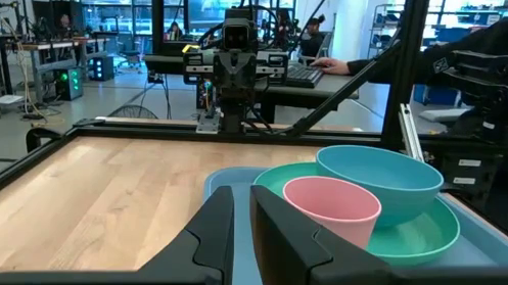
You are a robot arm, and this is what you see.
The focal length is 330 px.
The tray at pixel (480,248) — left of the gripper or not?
no
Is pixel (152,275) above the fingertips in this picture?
No.
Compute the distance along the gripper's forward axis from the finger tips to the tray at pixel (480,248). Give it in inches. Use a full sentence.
Measured along the approach axis, the fingertips are short of the tray at pixel (480,248) by 8.8 inches.
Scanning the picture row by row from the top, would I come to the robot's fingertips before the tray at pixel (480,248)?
Yes.
